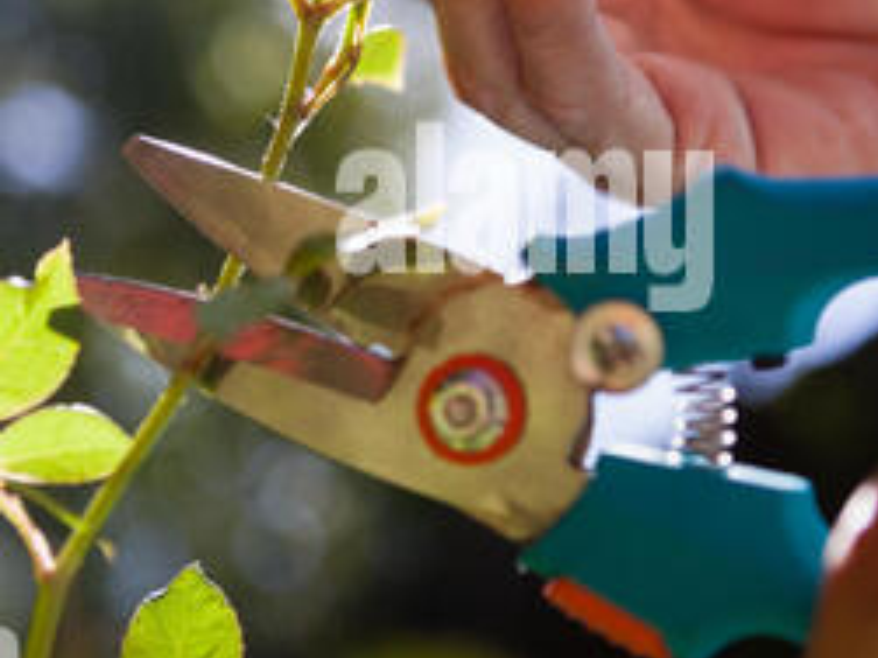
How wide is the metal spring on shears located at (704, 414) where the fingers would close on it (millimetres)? Best guess: 11 millimeters.
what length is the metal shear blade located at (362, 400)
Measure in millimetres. 98 millimeters, roughly.
